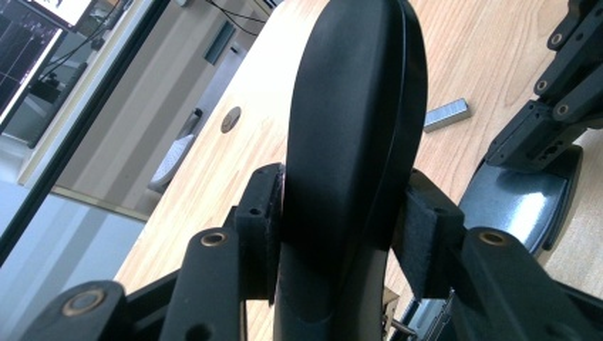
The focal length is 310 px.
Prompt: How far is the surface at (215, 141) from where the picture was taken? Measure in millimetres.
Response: 504 millimetres

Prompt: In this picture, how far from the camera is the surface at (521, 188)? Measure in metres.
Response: 0.177 metres

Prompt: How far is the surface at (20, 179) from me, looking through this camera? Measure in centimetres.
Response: 113.1 centimetres

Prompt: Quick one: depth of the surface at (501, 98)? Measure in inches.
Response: 8.7 inches

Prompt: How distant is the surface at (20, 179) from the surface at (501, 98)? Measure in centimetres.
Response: 149.5 centimetres

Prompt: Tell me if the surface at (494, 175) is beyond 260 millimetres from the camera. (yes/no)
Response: no

